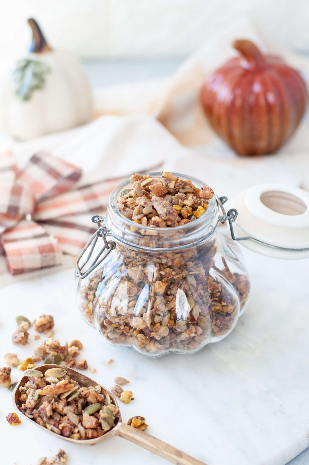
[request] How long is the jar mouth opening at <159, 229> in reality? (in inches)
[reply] 2.4 inches
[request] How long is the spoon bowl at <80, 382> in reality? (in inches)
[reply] 2.5 inches
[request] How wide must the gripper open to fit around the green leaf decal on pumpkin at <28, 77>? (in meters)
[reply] 0.032 meters
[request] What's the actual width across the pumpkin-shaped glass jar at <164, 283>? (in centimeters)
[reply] 10.6 centimeters
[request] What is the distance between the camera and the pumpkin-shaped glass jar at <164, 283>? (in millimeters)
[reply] 387 millimeters
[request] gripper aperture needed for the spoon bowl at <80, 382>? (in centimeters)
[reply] 3.9 centimeters
